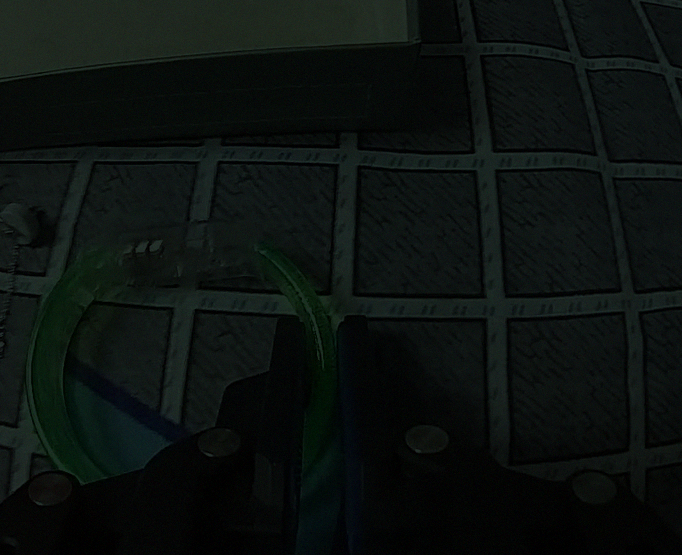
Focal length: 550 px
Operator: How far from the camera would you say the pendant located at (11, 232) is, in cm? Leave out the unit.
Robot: 14.0
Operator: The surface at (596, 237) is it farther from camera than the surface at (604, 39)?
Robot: no
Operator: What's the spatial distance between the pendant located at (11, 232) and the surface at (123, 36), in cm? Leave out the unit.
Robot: 7.7
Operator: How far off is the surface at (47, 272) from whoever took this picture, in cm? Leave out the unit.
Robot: 13.6
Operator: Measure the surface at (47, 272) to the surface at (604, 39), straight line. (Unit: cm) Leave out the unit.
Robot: 19.9
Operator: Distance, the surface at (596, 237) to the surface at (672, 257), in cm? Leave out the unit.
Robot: 2.7
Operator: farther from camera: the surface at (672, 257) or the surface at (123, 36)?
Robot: surface at (123, 36)
